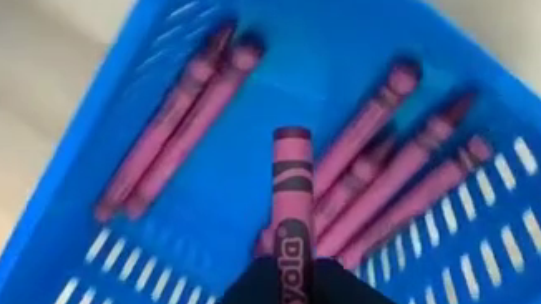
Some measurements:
[request] Suppose a straight sweep across the picture passes the maroon crayon at pixel (452, 171) and then the pink crayon at pixel (201, 68). Does it end on the right or left side?
[reply] Left.
[request] Dragging the mouse pointer from the pink crayon at pixel (201, 68) to the maroon crayon at pixel (452, 171) in this image, which way would it move, right or left?
[reply] Right.
